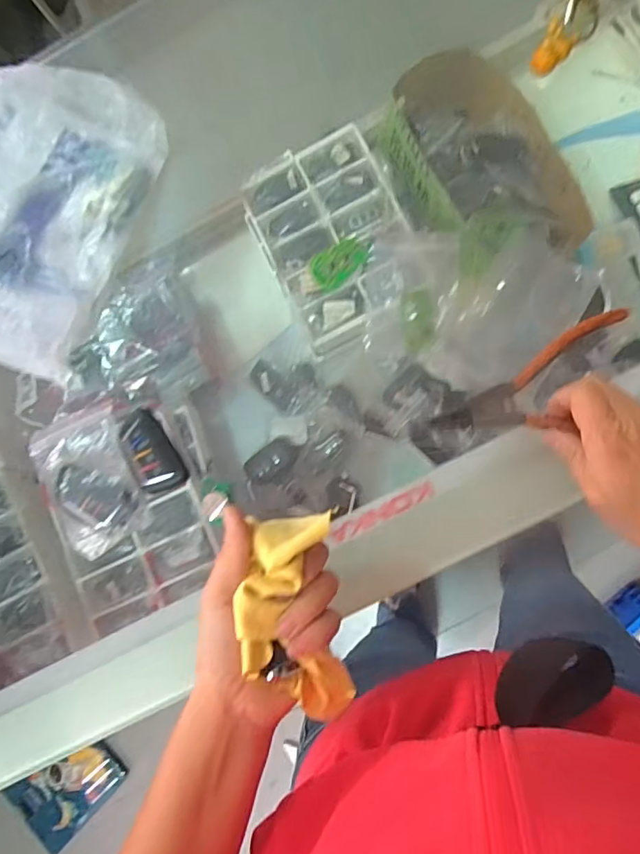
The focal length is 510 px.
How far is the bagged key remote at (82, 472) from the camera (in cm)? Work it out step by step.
Edge pixels: (59, 417), (98, 559)
Actual size ≈ 11.3 cm
Size in pixels = √((98 - 59)² + (559 - 417)²) = 147 px
Distance = focal length · actual size / size in pixels = 510 · 11.3 / 147 = 39.2 cm
